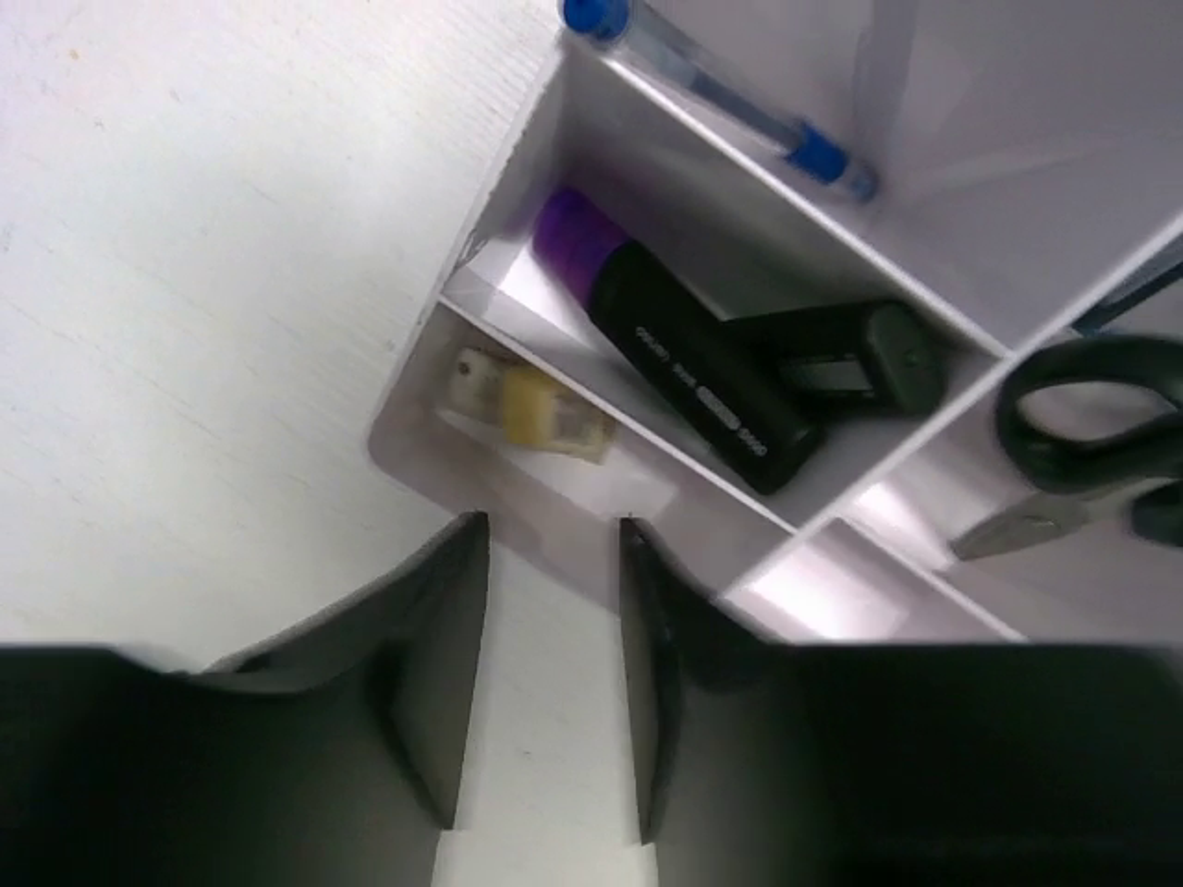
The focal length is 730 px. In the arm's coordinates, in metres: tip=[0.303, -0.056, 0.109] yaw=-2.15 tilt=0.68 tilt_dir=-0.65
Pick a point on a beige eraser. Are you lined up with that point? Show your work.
Beige eraser: at (533, 409)
Going straight down, the gripper lands at: (549, 454)
Error right in the image ≈ -0.006 m
Error up in the image ≈ 0.014 m
Image right, in the arm's axes = (cos(yaw), sin(yaw)) = (cos(-2.15), sin(-2.15)) = (-0.547, -0.837)
Image up, in the arm's axes = (-sin(yaw), cos(yaw)) = (0.837, -0.547)
Move = error right × image right + error up × image up = -0.006 × (-0.547, -0.837) + 0.014 × (0.837, -0.547) = (0.015, -0.003) m
Goal = tip + move = (0.303, -0.056) + (0.015, -0.003) = (0.318, -0.059) m
Length of the move = √(0.015² + (-0.003)²) = 0.015 m
Lined up (within 0.02 m)? 0.015 < 0.02, so yes
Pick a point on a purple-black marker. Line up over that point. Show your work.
Purple-black marker: at (675, 361)
Going straight down, the gripper lands at: (549, 454)
Error right in the image ≈ 0.031 m
Error up in the image ≈ 0.031 m
Image right, in the arm's axes = (cos(yaw), sin(yaw)) = (cos(-2.15), sin(-2.15)) = (-0.547, -0.837)
Image up, in the arm's axes = (-sin(yaw), cos(yaw)) = (0.837, -0.547)
Move = error right × image right + error up × image up = 0.031 × (-0.547, -0.837) + 0.031 × (0.837, -0.547) = (0.009, -0.043) m
Goal = tip + move = (0.303, -0.056) + (0.009, -0.043) = (0.312, -0.099) m
Length of the move = √(0.009² + (-0.043)²) = 0.044 m
Lined up already (within 0.02 m)? 0.044 ≥ 0.02, so no
